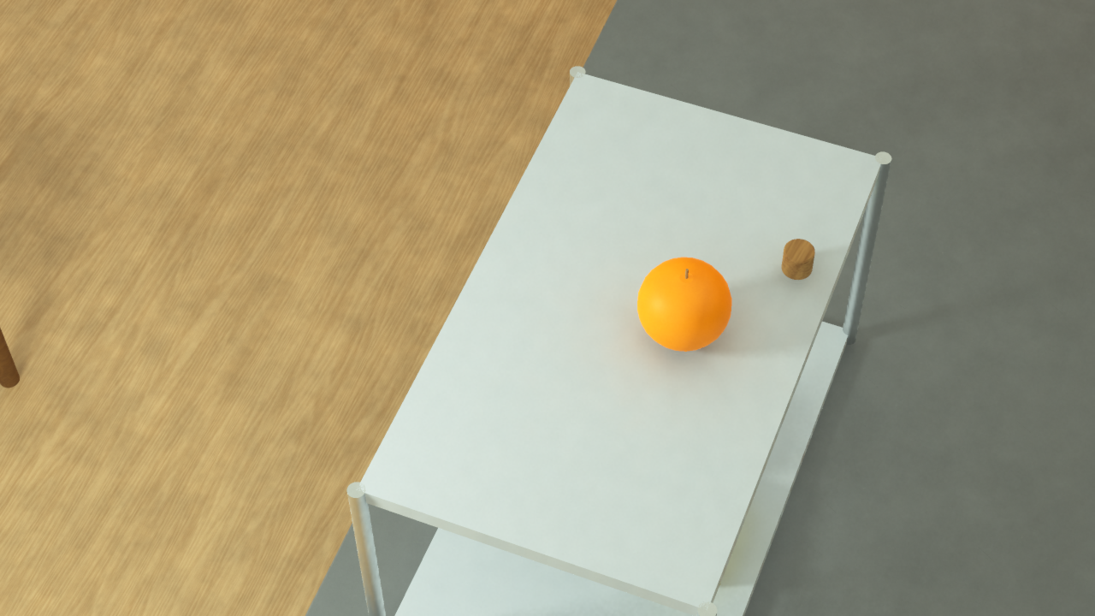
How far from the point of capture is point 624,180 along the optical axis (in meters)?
1.75

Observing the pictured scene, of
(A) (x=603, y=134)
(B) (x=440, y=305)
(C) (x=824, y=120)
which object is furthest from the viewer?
(B) (x=440, y=305)

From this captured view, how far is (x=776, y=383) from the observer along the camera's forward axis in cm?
161.3

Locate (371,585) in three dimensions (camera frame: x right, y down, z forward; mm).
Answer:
(-149, 235, 1665)

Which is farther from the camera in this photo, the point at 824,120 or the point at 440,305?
the point at 440,305

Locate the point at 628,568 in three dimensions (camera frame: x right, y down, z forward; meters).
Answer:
(0.062, 0.200, 1.511)

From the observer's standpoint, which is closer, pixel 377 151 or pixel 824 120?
pixel 824 120

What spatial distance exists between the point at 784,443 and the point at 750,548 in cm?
12.2

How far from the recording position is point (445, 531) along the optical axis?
1.83 metres

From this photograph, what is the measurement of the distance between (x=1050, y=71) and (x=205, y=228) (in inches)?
50.60

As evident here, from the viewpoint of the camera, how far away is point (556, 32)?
313.3 centimetres

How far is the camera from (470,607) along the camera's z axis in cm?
178.5

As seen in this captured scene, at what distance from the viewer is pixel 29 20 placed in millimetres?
3160

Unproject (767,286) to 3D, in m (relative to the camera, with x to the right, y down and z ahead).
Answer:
(0.187, -0.019, 1.673)

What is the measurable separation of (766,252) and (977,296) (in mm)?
404

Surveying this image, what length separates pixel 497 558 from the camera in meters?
1.81

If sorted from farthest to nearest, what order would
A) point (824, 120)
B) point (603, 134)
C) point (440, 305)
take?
1. point (440, 305)
2. point (824, 120)
3. point (603, 134)

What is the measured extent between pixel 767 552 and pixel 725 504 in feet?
0.99

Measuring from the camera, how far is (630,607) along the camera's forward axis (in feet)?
5.85

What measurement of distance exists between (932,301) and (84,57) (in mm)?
1623

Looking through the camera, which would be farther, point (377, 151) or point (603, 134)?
point (377, 151)

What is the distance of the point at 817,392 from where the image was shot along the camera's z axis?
1.92 metres

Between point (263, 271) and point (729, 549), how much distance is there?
1.46 m
